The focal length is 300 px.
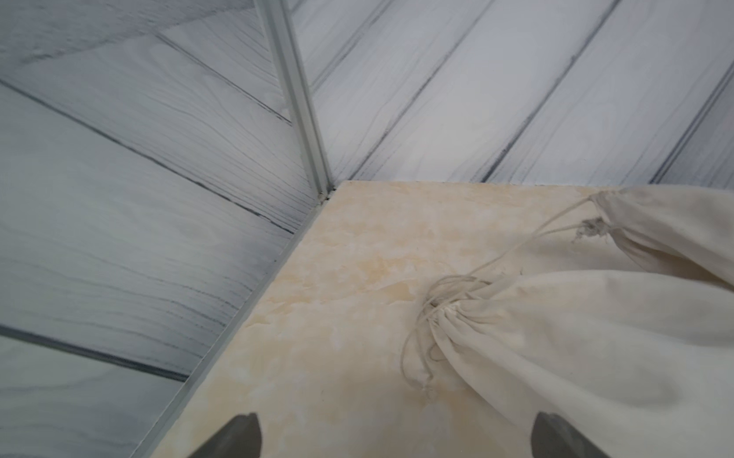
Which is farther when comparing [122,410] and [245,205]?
[245,205]

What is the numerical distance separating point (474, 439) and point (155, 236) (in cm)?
32.0

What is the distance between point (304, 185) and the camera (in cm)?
49.1

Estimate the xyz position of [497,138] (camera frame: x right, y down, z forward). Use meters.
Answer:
(0.193, -0.123, 0.432)

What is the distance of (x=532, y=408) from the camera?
16.6 cm

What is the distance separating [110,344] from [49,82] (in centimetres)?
19.4

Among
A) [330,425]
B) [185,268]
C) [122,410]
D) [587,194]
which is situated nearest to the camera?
[330,425]

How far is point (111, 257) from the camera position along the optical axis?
0.263m

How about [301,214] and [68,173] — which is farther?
[301,214]

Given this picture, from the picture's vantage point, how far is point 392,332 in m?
0.262

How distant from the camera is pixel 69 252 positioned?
0.793ft

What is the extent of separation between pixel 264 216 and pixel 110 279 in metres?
0.185

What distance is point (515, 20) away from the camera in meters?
0.375

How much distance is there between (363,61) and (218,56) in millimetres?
182

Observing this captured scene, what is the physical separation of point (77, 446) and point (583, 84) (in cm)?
62.0

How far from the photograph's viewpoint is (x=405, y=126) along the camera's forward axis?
1.513 ft

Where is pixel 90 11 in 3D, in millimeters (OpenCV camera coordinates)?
(-213, -157, 260)

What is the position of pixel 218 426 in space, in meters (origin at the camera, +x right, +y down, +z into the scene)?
(-0.113, 0.142, 0.222)

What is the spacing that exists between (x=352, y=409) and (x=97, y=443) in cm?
20.8

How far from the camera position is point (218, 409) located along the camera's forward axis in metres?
0.233

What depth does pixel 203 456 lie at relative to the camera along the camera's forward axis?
0.070 meters

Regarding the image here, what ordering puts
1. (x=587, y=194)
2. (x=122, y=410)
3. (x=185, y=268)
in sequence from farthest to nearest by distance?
(x=587, y=194) → (x=185, y=268) → (x=122, y=410)

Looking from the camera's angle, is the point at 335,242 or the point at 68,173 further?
the point at 335,242
